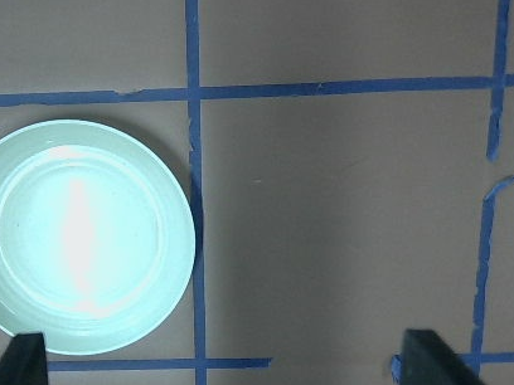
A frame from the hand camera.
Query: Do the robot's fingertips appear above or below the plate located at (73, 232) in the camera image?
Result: Below.
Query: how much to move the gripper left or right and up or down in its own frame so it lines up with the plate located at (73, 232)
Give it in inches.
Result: Left 4.3 inches / down 2.1 inches.
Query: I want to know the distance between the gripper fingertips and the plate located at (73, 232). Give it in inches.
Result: 13.9 inches.
